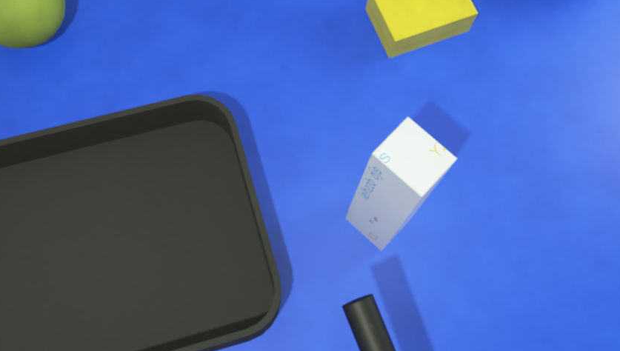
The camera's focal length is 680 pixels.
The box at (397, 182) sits 45 centimeters from the camera.
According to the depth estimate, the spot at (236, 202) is 59 centimeters from the camera.
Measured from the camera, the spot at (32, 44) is 60 centimeters away.
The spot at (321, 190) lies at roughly 61 centimeters from the camera.
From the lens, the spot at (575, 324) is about 58 centimeters away.
